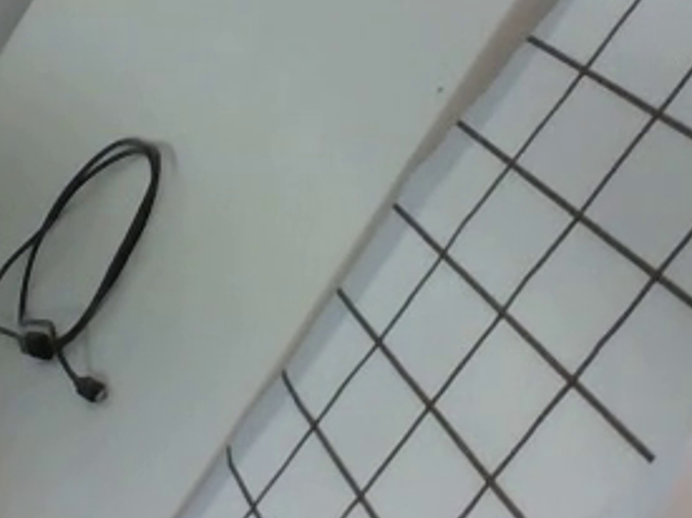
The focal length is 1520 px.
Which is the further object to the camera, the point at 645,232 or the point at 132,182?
the point at 132,182

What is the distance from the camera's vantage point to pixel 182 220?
31.56 inches

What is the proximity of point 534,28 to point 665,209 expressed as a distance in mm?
150

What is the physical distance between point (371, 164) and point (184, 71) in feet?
0.83

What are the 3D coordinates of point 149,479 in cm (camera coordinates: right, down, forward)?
(-8.9, 10.1, 69.2)

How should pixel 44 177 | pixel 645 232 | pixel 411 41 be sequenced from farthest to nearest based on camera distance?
pixel 44 177
pixel 411 41
pixel 645 232

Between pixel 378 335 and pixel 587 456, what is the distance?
140 mm

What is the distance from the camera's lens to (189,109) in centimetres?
86.1

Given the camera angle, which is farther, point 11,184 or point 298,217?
point 11,184

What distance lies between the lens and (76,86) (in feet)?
3.40

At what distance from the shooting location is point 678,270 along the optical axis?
0.48 m

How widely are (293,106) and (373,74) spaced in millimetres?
64

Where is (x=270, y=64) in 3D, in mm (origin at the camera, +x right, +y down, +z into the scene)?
(-39, -102, 800)

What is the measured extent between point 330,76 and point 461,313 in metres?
0.22

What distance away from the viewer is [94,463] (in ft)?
2.45

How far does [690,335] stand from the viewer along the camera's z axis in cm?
46.4

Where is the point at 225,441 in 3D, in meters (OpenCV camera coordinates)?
(-0.052, 0.079, 0.656)

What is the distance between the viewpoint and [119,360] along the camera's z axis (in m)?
0.78

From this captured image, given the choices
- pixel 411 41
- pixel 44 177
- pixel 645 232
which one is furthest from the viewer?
pixel 44 177

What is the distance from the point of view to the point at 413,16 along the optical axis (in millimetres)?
698

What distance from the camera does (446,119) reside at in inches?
25.45

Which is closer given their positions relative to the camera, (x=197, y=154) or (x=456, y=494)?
(x=456, y=494)

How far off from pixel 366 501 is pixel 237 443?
0.11 metres
